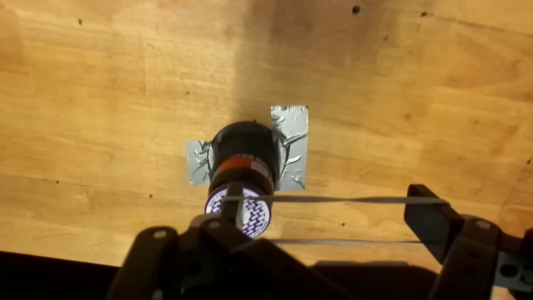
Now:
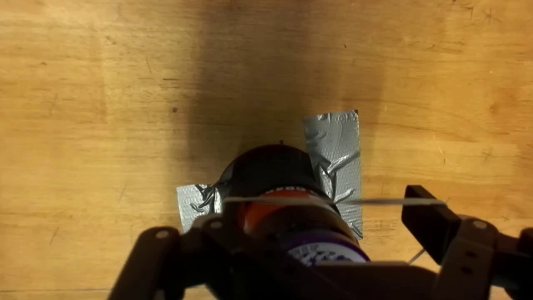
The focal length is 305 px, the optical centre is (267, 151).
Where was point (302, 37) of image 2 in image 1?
[274, 55]
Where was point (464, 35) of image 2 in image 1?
[390, 64]
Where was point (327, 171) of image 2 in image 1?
[283, 143]
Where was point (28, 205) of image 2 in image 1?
[98, 139]
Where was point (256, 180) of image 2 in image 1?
[230, 146]
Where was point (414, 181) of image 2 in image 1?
[345, 158]
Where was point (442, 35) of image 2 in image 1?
[374, 63]
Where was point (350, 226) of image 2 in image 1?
[297, 180]
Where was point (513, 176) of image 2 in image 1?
[417, 164]
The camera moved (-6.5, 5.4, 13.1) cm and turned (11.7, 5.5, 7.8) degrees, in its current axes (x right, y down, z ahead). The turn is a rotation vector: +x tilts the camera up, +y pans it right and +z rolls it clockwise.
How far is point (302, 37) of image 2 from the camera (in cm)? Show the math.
In image 1: (274, 55)
Lens distortion: small
Corrected for the turn = (274, 55) rotated by (-11.7, -5.5, -7.8) degrees = (237, 122)
Parallax in y = 122 − 37 = 85 px
Pixels from centre = 122 − 151 = -29 px
Depth = (focal length × move down − pixels from centre × move ahead) ÷ parallax = (305 × 5.4 − (-29) × 13.1) ÷ 85 = (1647 − (-379.9)) ÷ 85 = 2026.9 ÷ 85 = 23.8 cm
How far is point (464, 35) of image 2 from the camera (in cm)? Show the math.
In image 1: (390, 64)
Lens distortion: small
Corrected for the turn = (390, 64) rotated by (-11.7, -5.5, -7.8) degrees = (345, 117)
Parallax in x = 345 − 464 = -119 px
Pixels from centre = 345 − 267 = 78 px
Depth = (focal length × move right − pixels from centre × move ahead) ÷ parallax = (305 × (-6.5) − 78 × 13.1) ÷ (-119) = (-1982.5 − 1021.8) ÷ (-119) = -3004.3 ÷ (-119) = 25.2 cm
